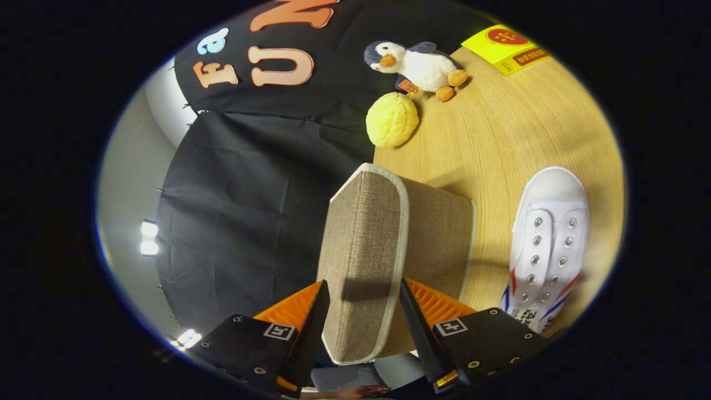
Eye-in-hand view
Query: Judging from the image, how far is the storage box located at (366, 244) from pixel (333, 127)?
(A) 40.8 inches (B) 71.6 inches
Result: A
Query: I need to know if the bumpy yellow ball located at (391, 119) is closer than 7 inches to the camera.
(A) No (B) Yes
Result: A
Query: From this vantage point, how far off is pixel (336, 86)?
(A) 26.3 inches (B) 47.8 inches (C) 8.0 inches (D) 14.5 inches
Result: A
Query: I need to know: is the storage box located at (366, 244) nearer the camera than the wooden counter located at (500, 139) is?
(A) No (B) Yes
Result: B
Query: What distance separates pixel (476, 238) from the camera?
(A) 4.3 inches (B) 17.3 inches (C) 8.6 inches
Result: C
